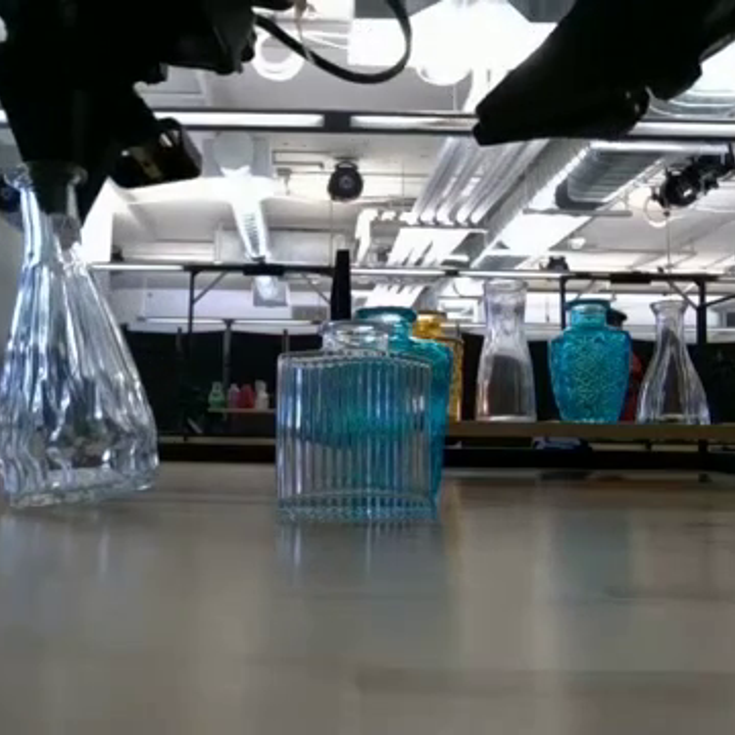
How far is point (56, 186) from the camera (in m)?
0.302
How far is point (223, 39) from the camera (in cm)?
31.5
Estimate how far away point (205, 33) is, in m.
0.315
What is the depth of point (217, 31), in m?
0.309
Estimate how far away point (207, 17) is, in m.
0.299
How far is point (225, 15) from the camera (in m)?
0.312
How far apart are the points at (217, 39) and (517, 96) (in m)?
0.144
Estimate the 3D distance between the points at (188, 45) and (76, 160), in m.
0.083
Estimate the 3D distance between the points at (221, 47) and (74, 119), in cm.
7.9
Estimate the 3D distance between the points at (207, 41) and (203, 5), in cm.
2.5
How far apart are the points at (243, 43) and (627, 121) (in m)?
0.216
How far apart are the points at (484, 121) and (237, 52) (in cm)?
12.6
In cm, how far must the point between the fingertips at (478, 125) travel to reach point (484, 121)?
1.6
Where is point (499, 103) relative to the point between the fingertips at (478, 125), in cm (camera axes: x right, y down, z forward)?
0.5, -0.3, -2.0
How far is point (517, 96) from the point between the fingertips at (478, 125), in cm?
2.7
